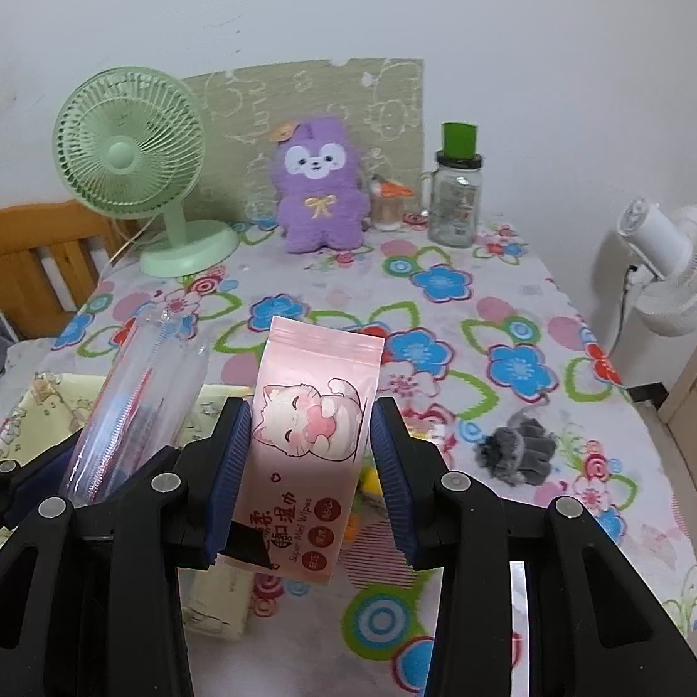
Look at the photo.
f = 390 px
Prompt: If the image were flipped top-to-bottom, would the pink wipes pack lie to the right or left of the green fan?
Response: Right

Prompt: If a tool sweeps the pink wipes pack rightward in the camera image, does the pink wipes pack get closer to the green fan?
Response: No

Prompt: Which fits the blank to make this true, closer to or farther from: 'the pink wipes pack is ___ the camera than the purple plush toy'?
Response: Closer to

Prompt: Which of the green fan or the pink wipes pack could a straight wire from the camera reach using the shorter length?
Response: The pink wipes pack

